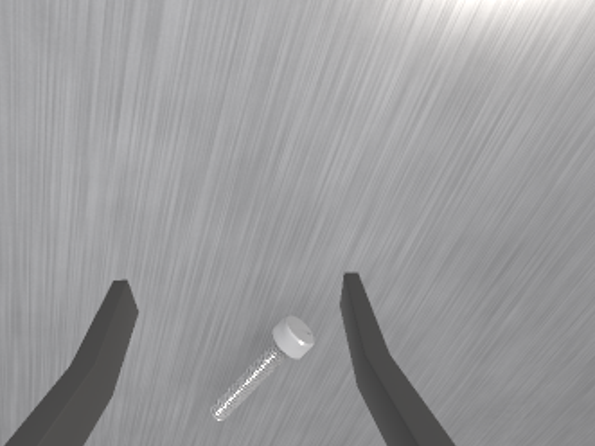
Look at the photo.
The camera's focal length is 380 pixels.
[INFO] measured depth of point (x=62, y=45): 110 mm.
[INFO] the bolt at (x=286, y=344) distance from point (x=62, y=45): 145 mm.
[INFO] line length point (x=166, y=137) to point (x=29, y=211): 57 mm.
